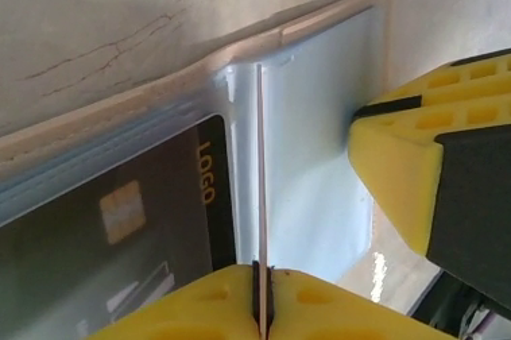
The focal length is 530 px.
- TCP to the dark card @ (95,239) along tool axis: 9mm
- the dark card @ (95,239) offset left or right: 32mm left
